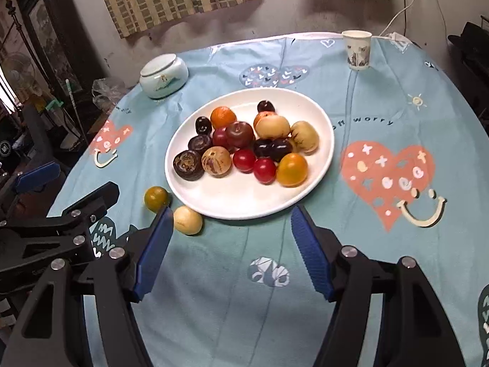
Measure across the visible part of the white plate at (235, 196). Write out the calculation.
Real size ~ 24.8 cm
Edge pixels: (167, 181), (332, 126)
Size in pixels = sqrt((332 - 167)**2 + (181 - 126)**2) = 174 px
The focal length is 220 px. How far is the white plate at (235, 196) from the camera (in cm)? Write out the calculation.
Depth = focal length * real size / size in pixels = 220 * 24.8 / 174 = 31.4 cm
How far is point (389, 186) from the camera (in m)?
0.234
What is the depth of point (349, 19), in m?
0.846
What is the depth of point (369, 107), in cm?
33.3
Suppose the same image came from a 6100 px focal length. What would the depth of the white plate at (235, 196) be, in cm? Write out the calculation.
Depth = focal length * real size / size in pixels = 6100 * 24.8 / 174 = 869.4 cm
